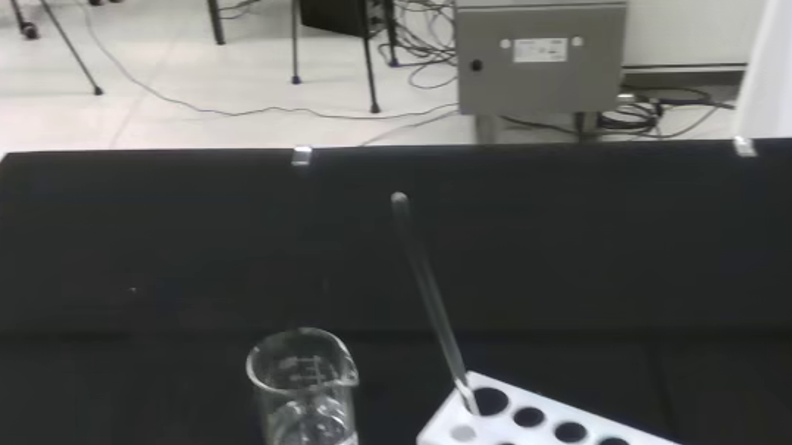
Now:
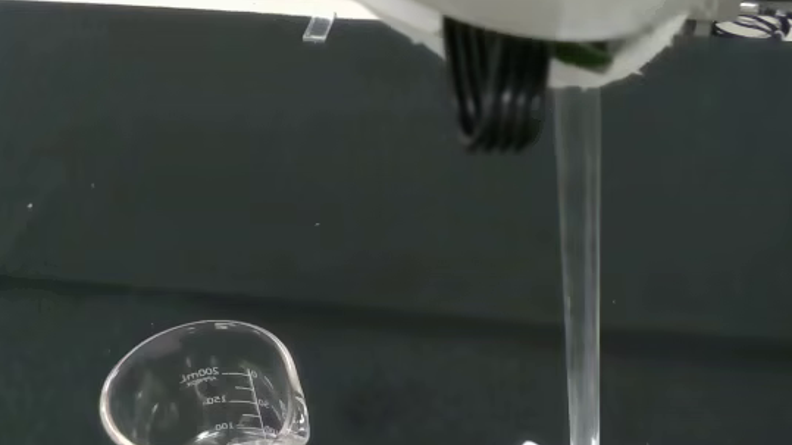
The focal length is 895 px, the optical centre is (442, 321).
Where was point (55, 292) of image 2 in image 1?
[165, 340]
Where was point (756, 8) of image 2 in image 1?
[632, 97]
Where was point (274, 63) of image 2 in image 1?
[275, 183]
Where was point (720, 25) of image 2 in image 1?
[605, 114]
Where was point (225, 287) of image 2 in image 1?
[273, 327]
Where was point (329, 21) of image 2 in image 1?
[309, 151]
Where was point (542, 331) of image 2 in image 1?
[476, 334]
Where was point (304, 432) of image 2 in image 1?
[354, 377]
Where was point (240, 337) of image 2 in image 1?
[313, 338]
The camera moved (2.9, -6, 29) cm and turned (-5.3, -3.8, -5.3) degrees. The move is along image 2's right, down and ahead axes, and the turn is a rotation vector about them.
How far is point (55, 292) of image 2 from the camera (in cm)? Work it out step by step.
Same point in image 1: (165, 340)
Lens distortion: small
Corrected for the turn = (165, 340) rotated by (5.3, 3.8, 5.3) degrees = (231, 235)
Parallax in x = 231 - 55 = 176 px
Pixels from centre = 231 - 442 = -211 px
Depth = (focal length * move right - pixels from centre * move ahead) / parallax = (895 * 2.9 - (-211) * 29) / 176 = (2595.5 - (-6119)) / 176 = 8714.5 / 176 = 49.5 cm
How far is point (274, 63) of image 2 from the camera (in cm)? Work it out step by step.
Same point in image 1: (275, 183)
Lens distortion: small
Corrected for the turn = (275, 183) rotated by (5.3, 3.8, 5.3) degrees = (350, 86)
Parallax in x = 350 - 274 = 76 px
Pixels from centre = 350 - 442 = -92 px
Depth = (focal length * move right - pixels from centre * move ahead) / parallax = (895 * 2.9 - (-92) * 29) / 76 = (2595.5 - (-2668)) / 76 = 5263.5 / 76 = 69.3 cm
